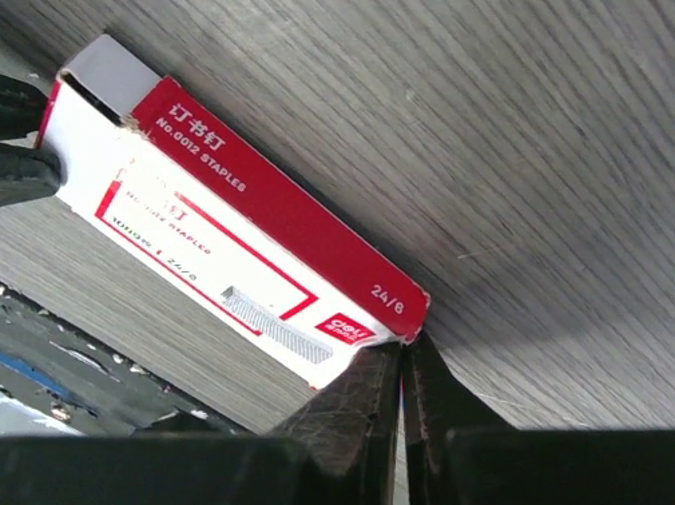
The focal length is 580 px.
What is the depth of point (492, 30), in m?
0.08
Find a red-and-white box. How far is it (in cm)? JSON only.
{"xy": [170, 185], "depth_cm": 10.5}
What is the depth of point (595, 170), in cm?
9.6
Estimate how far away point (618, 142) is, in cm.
9.0
